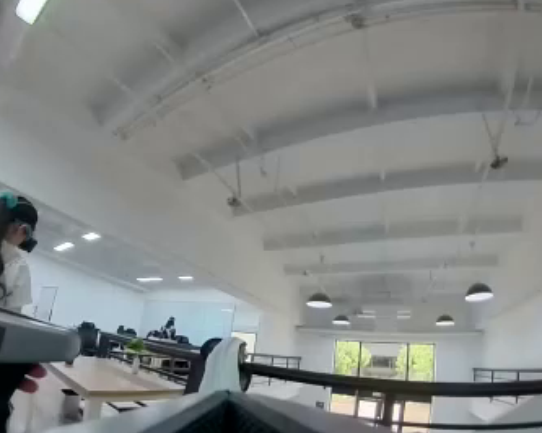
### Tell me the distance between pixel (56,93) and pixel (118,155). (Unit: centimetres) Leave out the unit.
113

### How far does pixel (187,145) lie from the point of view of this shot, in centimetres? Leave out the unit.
345

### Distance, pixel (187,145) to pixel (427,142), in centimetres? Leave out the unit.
332

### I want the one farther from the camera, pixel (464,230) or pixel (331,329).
pixel (331,329)

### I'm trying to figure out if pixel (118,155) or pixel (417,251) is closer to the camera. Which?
pixel (118,155)

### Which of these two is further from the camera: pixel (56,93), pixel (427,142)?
pixel (427,142)

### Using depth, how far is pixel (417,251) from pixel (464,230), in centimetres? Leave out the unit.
126

